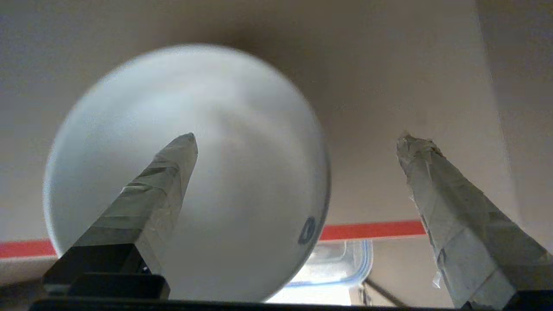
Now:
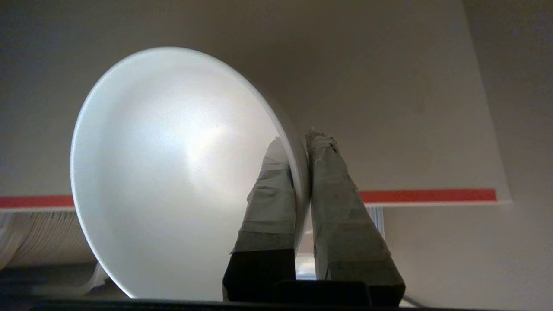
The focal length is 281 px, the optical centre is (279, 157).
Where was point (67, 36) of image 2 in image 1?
out of view
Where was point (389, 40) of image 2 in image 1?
[384, 33]
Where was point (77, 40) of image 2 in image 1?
out of view
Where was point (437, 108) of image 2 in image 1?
[438, 118]
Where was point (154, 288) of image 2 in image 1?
out of view
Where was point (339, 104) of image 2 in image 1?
[325, 115]
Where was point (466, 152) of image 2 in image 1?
[470, 171]
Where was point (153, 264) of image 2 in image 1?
out of view
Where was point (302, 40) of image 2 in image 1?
[279, 32]
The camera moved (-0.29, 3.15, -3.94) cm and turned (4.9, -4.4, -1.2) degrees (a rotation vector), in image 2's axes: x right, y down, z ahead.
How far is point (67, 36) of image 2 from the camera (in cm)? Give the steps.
In image 1: out of view, so can't triangulate
Estimated depth ~ 25.5 cm
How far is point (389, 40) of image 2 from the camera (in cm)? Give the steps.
In image 1: (384, 33)
Lens distortion: small
Corrected for the turn = (384, 33) rotated by (-4.9, 4.4, 1.2) degrees = (408, 60)
Disparity in y = 60 - 40 = 20 px
Pixels from centre = 60 - 157 = -97 px
Depth = (focal length * move down - pixels from centre * move ahead) / disparity = (281 * 3.15 - (-97) * (-3.94)) / 20 = (885.15 - 382.18) / 20 = 502.97 / 20 = 25.1 cm
